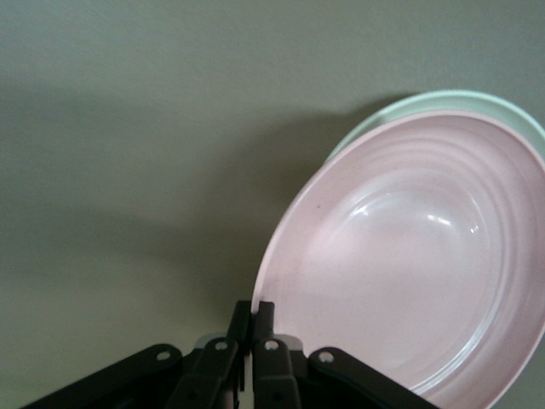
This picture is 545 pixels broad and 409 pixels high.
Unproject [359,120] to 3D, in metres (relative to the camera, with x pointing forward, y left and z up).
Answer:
(0.234, -0.060, 0.062)

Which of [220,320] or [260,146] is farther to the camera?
[220,320]

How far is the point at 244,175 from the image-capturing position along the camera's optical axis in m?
0.241

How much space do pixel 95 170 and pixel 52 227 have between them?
0.057m

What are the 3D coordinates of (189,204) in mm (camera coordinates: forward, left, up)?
(245, 64, 3)

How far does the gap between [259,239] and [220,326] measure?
8.6 centimetres

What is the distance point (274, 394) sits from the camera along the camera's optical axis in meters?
0.087

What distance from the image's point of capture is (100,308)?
0.872 ft

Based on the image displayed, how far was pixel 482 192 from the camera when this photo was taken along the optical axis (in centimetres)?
20.1

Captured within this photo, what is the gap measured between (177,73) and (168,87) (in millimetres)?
11

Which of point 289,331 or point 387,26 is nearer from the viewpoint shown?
point 289,331

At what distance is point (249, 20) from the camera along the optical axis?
21.2 centimetres

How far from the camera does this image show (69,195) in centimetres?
23.8

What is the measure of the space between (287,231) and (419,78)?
0.149 meters

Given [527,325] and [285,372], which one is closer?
[285,372]

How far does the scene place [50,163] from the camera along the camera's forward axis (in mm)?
231

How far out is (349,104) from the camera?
231 millimetres
